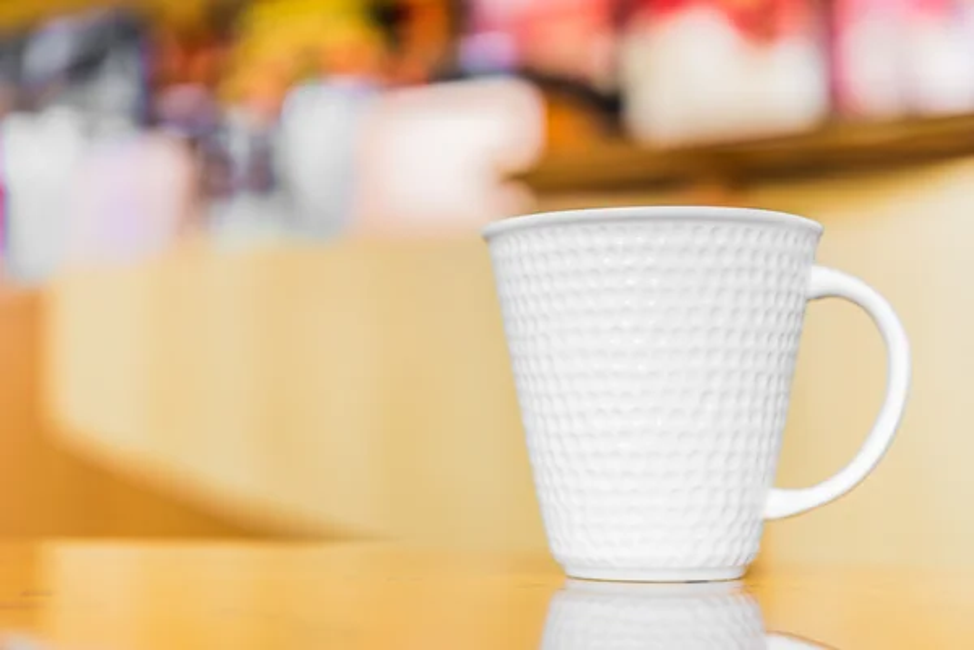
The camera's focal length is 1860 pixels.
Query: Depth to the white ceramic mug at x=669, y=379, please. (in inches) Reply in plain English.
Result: As far as I can tell, the white ceramic mug at x=669, y=379 is 20.6in from the camera.
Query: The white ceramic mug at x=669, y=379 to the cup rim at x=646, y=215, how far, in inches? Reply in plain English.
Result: The direct distance between the white ceramic mug at x=669, y=379 and the cup rim at x=646, y=215 works out to 1.8in.
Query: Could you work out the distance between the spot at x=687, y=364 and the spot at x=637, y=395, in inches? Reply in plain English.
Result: The actual distance between the spot at x=687, y=364 and the spot at x=637, y=395 is close to 0.7in.
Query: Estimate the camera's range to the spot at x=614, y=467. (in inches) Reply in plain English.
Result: The distance from the camera to the spot at x=614, y=467 is 20.7in.
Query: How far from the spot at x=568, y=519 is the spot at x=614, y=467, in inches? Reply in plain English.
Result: Going straight from the spot at x=614, y=467 to the spot at x=568, y=519 covers 0.8in.
